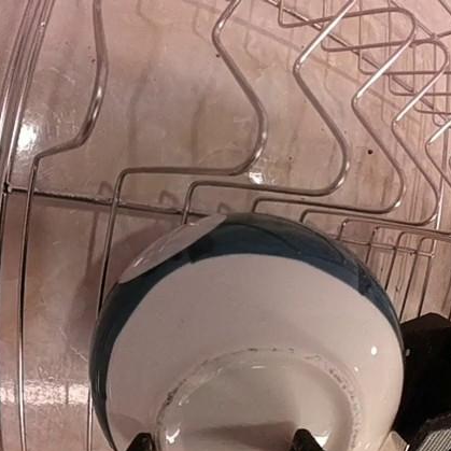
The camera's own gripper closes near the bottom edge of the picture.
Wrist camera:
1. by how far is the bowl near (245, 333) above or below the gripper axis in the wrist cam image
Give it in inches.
up: 1.3
